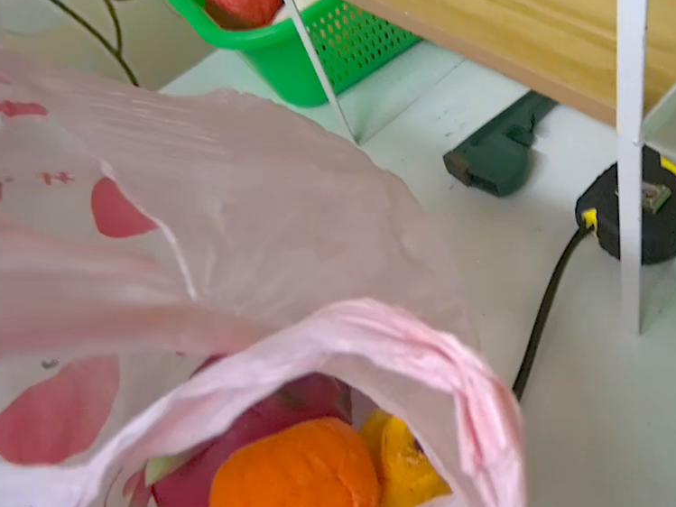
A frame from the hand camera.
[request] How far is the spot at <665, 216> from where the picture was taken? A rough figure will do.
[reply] roughly 13 inches
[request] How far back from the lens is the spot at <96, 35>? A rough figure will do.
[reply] roughly 28 inches
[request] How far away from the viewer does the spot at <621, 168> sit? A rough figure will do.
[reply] roughly 9 inches
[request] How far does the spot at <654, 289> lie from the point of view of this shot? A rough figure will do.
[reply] roughly 13 inches
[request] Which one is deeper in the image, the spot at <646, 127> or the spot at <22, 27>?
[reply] the spot at <22, 27>
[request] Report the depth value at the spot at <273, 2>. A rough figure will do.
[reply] roughly 25 inches
